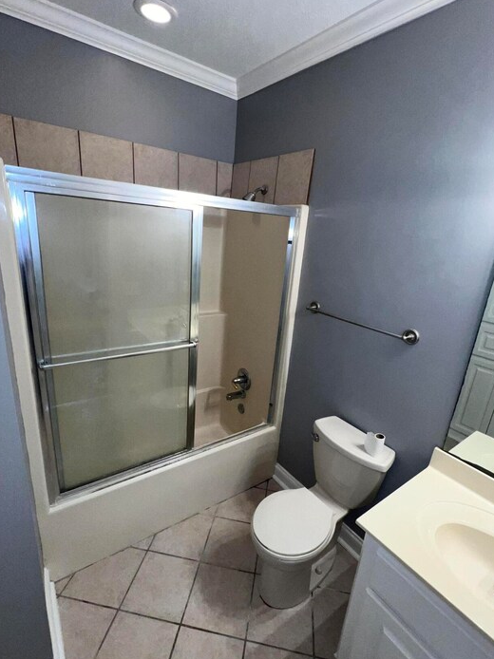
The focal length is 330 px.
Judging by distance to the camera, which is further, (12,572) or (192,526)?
(192,526)

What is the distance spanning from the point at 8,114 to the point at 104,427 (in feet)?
4.72

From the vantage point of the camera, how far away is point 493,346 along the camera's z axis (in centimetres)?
108

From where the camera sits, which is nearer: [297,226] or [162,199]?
[162,199]

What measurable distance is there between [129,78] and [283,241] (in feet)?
3.61

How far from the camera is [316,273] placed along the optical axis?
167cm

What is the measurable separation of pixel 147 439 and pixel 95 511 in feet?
1.24

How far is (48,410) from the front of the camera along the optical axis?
132cm

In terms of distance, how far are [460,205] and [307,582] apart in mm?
1628

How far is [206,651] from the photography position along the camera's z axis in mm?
1231

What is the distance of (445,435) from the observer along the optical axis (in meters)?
1.23

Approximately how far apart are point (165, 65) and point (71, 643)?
2.58 m

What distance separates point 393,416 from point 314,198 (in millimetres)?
1091

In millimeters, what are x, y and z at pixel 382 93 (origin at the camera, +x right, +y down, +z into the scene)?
(537, -934, 1299)

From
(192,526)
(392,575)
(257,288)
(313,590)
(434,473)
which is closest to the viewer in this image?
(392,575)

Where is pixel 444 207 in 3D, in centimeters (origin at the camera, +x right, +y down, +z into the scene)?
(70, -43, 116)

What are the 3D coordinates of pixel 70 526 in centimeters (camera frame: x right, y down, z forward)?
(-76, 85, 140)

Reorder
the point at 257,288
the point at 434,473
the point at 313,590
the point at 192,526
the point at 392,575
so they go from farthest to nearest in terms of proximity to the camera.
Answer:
the point at 257,288
the point at 192,526
the point at 313,590
the point at 434,473
the point at 392,575

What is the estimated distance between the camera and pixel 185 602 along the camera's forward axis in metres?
1.39

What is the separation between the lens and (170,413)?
5.75ft

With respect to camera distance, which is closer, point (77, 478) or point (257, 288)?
point (77, 478)

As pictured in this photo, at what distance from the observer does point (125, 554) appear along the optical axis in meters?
1.58

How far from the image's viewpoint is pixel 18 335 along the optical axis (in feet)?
3.66
